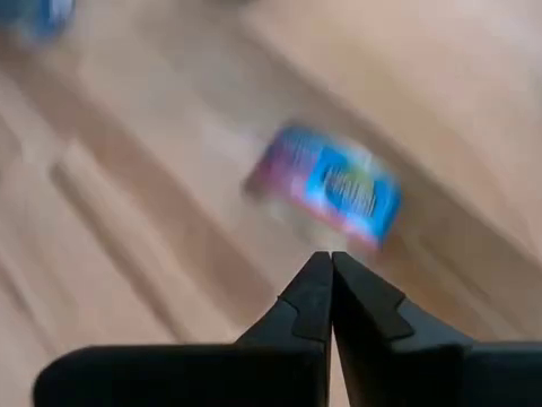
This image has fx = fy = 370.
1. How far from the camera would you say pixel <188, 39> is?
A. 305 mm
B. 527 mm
A.
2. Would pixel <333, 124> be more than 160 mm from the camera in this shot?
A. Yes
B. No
A.
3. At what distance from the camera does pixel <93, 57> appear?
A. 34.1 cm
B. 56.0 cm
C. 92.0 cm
A.
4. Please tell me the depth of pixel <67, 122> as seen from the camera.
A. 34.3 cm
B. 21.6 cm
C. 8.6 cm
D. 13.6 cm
A.
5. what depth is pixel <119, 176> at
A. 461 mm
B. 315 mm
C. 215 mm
B.
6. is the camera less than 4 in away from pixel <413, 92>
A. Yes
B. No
B.
